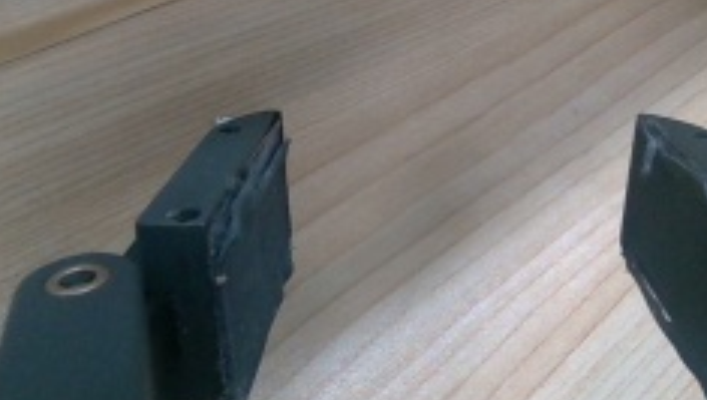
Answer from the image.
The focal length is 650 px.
<question>At what distance from the camera does the surface at [112, 239] appear?</question>
<answer>Around 6.0 inches.</answer>
<question>Looking at this photo, what's the depth of the surface at [242, 365]?</question>
<answer>I'd estimate 3.4 inches.</answer>
<question>Would you say the surface at [245, 187] or the surface at [326, 76] is farther from the camera?</question>
<answer>I'd go with the surface at [326, 76].</answer>
<question>Let me know the depth of the surface at [699, 248].</question>
<answer>That's 3.3 inches.</answer>
